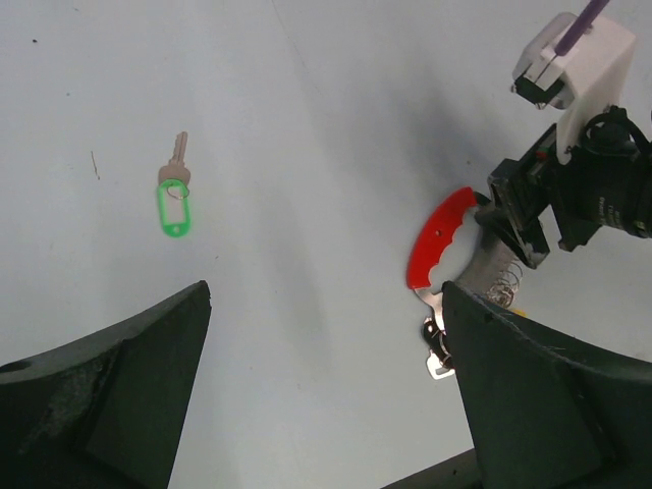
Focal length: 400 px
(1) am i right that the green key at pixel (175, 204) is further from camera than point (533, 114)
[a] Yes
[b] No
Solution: b
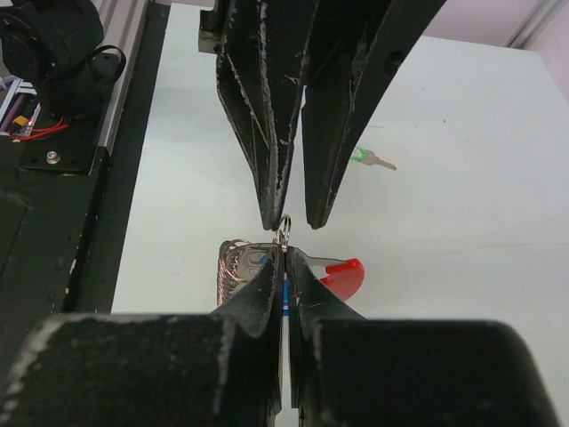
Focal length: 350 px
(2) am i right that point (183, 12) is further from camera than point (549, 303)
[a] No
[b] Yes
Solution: b
